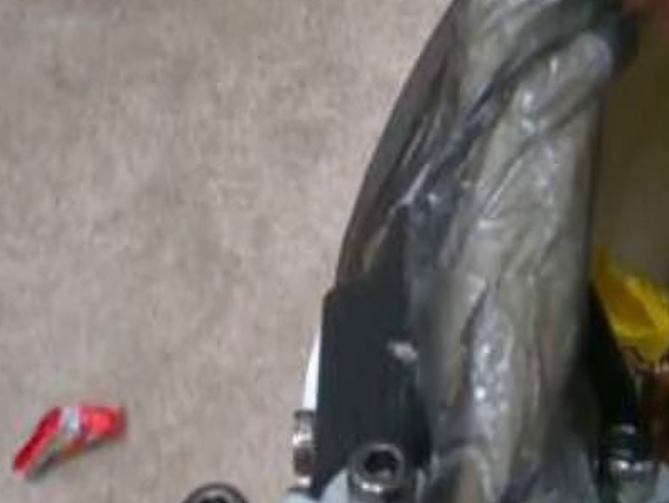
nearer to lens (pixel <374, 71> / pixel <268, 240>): Pixel <268, 240>
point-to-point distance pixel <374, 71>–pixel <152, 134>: 21.2 centimetres
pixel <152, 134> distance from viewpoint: 75.9 centimetres
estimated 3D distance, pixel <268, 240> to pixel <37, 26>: 34.6 centimetres
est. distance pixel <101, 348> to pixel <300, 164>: 20.9 centimetres
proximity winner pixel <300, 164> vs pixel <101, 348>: Pixel <101, 348>
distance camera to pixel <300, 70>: 80.1 centimetres
